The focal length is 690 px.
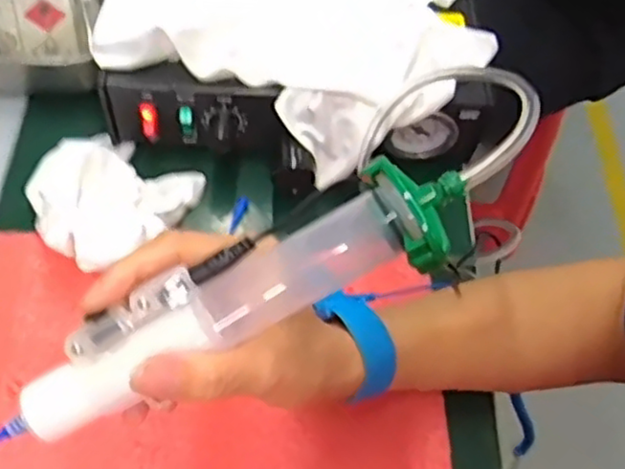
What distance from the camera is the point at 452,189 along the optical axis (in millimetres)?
248

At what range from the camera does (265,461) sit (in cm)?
34.1

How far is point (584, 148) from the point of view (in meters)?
1.308

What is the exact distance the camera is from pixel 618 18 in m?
0.828

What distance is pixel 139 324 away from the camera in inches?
9.87

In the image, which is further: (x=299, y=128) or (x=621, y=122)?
(x=621, y=122)

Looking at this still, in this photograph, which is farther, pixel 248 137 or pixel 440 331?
pixel 248 137

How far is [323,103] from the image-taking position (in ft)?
1.354

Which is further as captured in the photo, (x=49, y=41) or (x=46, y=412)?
(x=49, y=41)

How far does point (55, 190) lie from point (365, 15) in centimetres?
22.9

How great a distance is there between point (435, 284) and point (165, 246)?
195 millimetres

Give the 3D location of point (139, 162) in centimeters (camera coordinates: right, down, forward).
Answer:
(-11.3, -4.7, 44.8)

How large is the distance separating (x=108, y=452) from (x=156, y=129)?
19.4 centimetres

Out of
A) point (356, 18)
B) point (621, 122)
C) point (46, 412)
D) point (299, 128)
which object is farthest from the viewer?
point (621, 122)

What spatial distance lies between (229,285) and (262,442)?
0.110 meters

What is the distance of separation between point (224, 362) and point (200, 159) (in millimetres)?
229

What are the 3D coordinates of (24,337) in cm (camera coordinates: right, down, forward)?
(-15.5, 5.5, 36.7)

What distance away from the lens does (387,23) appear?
0.465m

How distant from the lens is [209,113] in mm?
426

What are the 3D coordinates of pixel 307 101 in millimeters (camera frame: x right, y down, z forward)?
(-3, -78, 408)

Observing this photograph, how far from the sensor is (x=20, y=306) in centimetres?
37.5

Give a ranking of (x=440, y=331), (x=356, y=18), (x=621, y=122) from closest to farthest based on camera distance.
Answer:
(x=440, y=331), (x=356, y=18), (x=621, y=122)

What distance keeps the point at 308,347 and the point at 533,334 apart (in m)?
0.131
